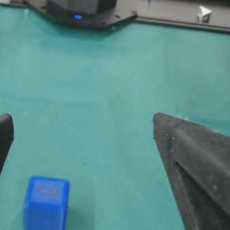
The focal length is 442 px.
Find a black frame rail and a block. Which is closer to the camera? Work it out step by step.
Black frame rail: pixel (215, 0), depth ≈ 86.8 cm
Block: pixel (47, 205), depth ≈ 40.3 cm
Compare the depths: 40.3 < 86.8
Closer: block
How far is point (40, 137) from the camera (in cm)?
52.8
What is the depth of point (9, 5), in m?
0.748
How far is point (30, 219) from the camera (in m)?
0.414
